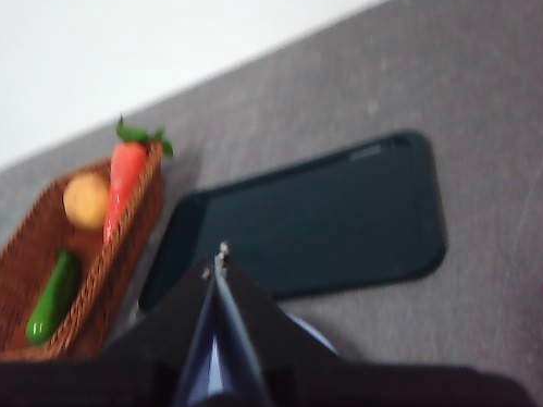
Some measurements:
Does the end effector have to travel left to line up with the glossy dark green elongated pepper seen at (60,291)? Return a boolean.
True
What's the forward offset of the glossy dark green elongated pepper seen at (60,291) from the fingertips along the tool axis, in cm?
30.6
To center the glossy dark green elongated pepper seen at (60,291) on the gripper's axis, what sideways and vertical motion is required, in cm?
15.3 left / 21.3 down
